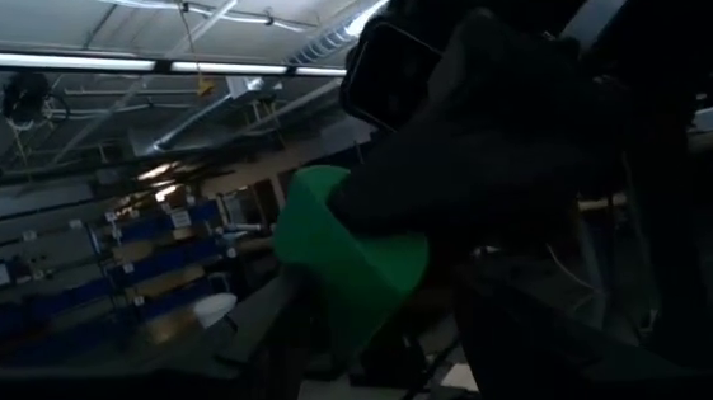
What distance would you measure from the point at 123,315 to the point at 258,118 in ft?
8.755

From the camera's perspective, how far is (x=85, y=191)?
4.341 m

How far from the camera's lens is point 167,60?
271.7cm

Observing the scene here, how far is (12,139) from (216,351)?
531.9 cm

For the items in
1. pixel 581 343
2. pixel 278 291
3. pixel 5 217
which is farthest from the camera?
pixel 5 217

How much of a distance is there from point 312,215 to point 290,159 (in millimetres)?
5034

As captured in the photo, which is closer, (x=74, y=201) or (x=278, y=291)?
(x=278, y=291)

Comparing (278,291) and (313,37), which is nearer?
(278,291)

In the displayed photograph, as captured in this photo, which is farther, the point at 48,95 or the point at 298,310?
the point at 48,95

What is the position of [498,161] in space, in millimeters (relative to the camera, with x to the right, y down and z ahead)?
(36, -10, 106)

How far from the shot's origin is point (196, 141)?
4.873 metres

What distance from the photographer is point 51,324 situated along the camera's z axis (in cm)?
369.9

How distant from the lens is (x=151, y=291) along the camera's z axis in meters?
4.093

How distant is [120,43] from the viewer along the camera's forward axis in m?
3.341

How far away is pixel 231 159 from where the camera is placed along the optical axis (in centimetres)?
489.0

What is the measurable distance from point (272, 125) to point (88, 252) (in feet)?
8.027

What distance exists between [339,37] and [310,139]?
1.563m

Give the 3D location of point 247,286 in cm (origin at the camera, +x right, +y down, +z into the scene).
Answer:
(-99.0, 78.2, 368.4)

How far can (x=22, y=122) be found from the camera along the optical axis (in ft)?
11.596

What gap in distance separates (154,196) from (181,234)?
1.789ft

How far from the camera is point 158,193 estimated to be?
4568 mm

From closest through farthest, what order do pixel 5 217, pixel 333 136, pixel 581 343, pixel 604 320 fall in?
pixel 581 343, pixel 604 320, pixel 5 217, pixel 333 136

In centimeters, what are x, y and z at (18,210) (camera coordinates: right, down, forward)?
(-339.0, 10.2, 405.0)
